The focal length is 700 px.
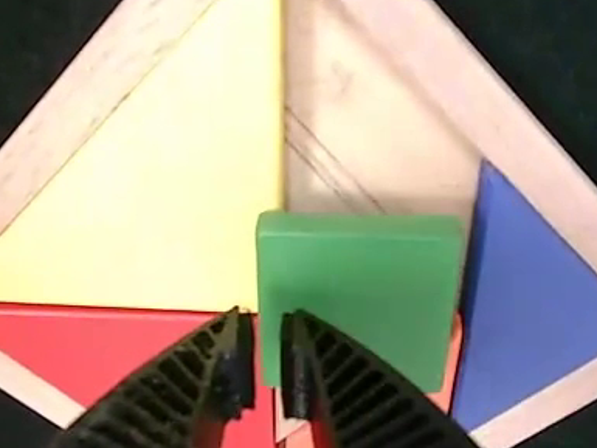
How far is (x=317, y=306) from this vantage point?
12.6cm

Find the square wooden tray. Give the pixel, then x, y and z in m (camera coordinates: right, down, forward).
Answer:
(86, 110), at (-0.037, -0.020, 0.124)

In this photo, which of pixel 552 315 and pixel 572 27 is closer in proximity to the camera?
pixel 572 27

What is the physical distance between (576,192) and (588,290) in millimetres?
22

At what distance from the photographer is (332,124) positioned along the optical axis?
0.13 meters

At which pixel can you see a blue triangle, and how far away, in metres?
(526, 298), 0.138 metres

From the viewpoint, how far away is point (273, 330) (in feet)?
0.43

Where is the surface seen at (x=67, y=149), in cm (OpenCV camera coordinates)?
(-4.1, -1.3, 12.8)

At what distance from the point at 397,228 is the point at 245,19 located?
43 mm

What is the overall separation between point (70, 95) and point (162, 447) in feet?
0.20

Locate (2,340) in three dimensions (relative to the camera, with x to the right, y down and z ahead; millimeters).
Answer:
(-62, 24, 147)

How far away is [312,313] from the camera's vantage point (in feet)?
0.42

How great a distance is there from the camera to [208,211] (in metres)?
0.13

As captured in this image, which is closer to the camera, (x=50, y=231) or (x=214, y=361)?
(x=214, y=361)

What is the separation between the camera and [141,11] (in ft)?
0.38

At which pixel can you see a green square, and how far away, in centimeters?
[362, 293], 12.4 centimeters

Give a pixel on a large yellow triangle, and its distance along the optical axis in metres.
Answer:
(163,174), 0.129 metres

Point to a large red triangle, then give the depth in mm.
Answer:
[70,344], 147 mm

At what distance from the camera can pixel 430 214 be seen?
0.13m

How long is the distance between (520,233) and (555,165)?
0.01 m

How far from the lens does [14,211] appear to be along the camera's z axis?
13.4cm
